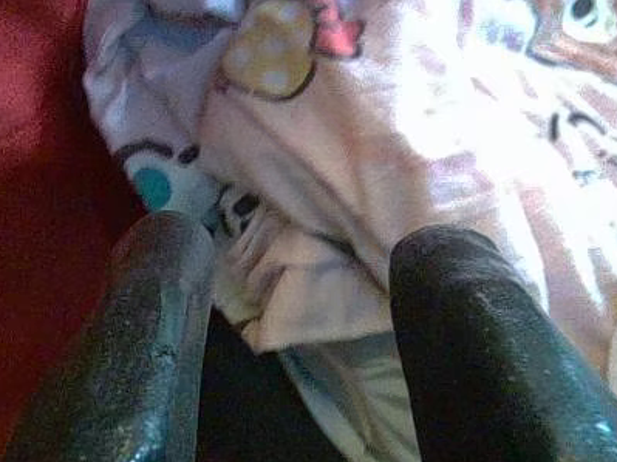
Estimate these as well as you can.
### distance from camera to point column 433, row 37 (centimetres)?
34.2

### From the camera, how far is point column 334, row 70 (centimetres)?
32.1

### So how far is point column 433, row 37 from point column 40, row 93 (centimetres)?
22.8

